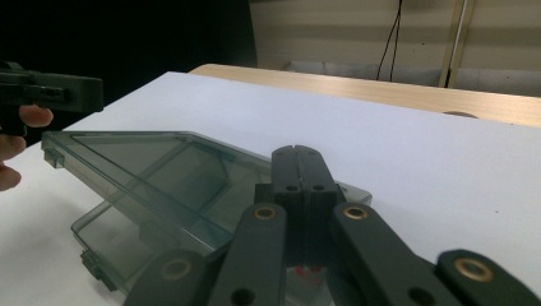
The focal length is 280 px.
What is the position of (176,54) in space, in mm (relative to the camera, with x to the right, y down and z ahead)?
(-352, -371, 1041)

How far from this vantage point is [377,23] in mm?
1313

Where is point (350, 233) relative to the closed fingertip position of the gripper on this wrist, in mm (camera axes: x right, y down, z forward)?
(9, 12, -51)

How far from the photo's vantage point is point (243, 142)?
0.342 meters

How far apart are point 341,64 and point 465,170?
1395 mm

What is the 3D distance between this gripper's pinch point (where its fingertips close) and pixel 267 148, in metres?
0.212

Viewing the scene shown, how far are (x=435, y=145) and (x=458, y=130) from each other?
0.121 ft

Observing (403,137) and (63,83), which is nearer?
(63,83)

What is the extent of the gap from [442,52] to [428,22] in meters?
0.155

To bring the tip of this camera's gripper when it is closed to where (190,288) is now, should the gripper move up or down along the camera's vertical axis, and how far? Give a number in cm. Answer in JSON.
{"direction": "down", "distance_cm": 1.8}

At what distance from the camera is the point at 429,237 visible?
0.202 metres

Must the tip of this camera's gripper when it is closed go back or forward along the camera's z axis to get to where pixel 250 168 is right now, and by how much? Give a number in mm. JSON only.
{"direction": "forward", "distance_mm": 131}

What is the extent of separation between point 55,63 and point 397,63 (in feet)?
4.560

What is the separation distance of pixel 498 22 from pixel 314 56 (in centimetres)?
81.7

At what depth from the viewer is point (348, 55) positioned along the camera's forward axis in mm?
1473

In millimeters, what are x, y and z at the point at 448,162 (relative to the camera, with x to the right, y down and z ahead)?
(165, 9, 255)

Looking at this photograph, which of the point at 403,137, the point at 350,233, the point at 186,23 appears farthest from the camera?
the point at 186,23

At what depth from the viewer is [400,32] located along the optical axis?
1291 mm

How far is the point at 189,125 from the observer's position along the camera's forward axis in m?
0.399

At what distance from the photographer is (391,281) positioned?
0.157 feet

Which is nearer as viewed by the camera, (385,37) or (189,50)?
(189,50)

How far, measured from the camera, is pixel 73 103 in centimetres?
19.0

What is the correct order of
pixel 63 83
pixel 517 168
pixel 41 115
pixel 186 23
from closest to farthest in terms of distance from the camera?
pixel 63 83
pixel 41 115
pixel 517 168
pixel 186 23

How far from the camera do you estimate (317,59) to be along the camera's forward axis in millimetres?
1583

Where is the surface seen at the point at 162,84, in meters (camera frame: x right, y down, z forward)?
(-0.216, -0.137, 0.556)

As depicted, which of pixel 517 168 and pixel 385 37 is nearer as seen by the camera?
pixel 517 168

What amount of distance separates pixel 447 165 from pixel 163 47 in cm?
100.3
